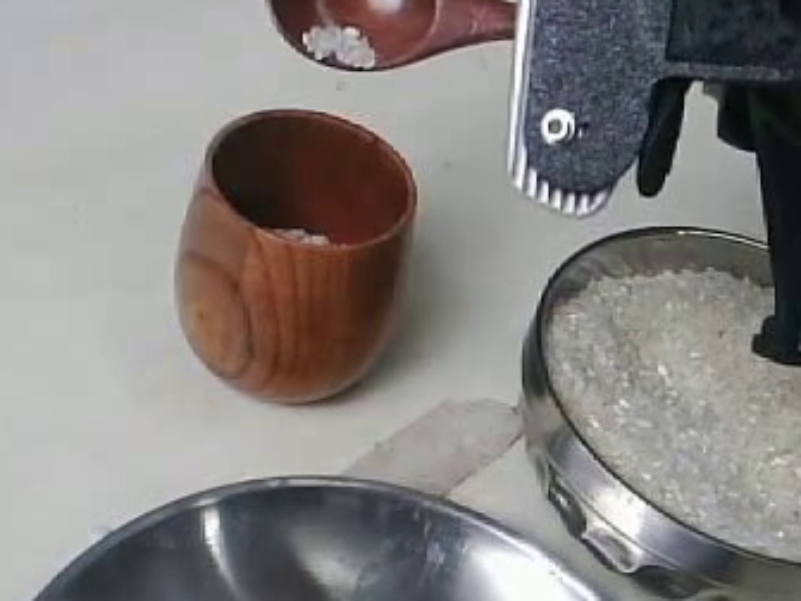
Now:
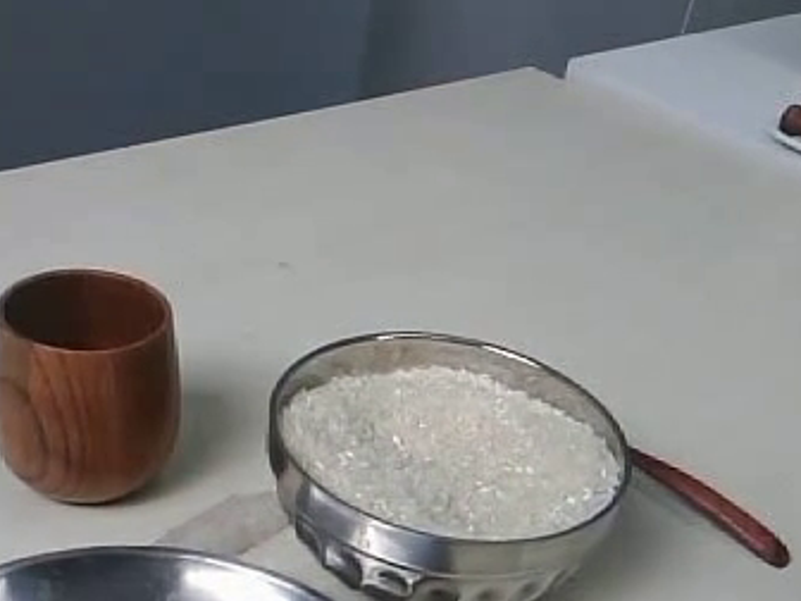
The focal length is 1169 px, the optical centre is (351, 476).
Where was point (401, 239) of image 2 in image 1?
hidden
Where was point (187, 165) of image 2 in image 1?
out of view
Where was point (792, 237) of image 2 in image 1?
out of view
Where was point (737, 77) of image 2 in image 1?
out of view
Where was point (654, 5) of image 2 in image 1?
out of view
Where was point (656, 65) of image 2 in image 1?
out of view
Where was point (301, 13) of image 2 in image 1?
out of view
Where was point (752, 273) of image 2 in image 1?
out of view
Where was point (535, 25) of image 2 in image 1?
out of view
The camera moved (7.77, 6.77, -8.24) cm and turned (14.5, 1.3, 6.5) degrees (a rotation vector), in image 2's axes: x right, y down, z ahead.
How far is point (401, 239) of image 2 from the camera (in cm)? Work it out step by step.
Match in image 1: hidden, so can't triangulate
Depth by eye ~ 72.5 cm
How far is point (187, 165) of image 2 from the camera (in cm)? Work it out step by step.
Match in image 1: out of view, so can't triangulate
Depth by eye ~ 77.0 cm
